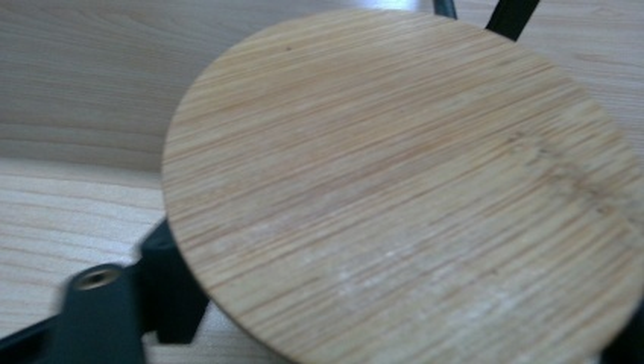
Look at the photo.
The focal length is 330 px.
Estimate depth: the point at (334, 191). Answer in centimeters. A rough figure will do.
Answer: Approx. 6 centimeters.
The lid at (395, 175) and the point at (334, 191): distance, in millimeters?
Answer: Approx. 13 millimeters.
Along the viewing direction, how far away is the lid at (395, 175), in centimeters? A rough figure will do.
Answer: Approx. 6 centimeters.
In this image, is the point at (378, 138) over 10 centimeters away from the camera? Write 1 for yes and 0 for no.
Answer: 0
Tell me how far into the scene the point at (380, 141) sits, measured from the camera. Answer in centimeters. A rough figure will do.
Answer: Approx. 7 centimeters.
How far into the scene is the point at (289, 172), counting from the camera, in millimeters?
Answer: Approx. 64 millimeters.
